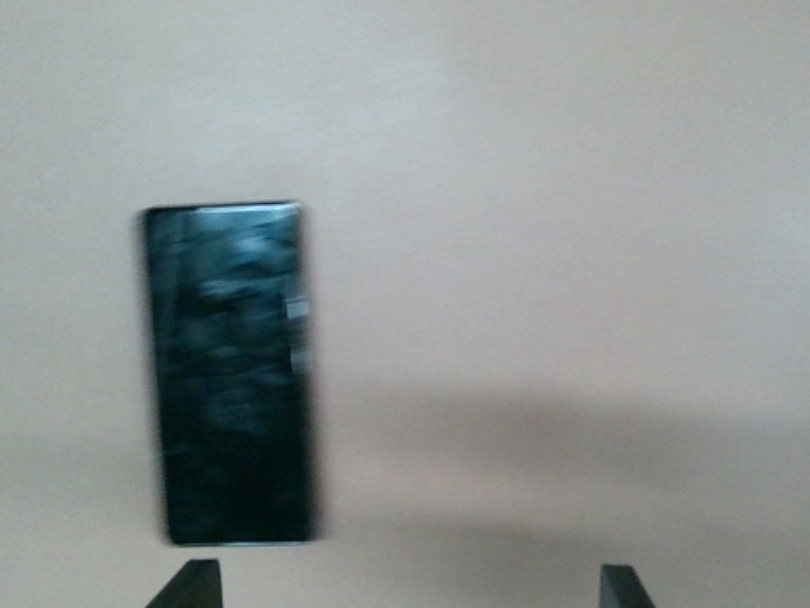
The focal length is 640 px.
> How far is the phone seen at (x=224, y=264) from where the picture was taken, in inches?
11.6 in
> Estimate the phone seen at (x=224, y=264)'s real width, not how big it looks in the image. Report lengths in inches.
2.9 in
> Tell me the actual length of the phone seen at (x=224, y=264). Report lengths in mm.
161 mm
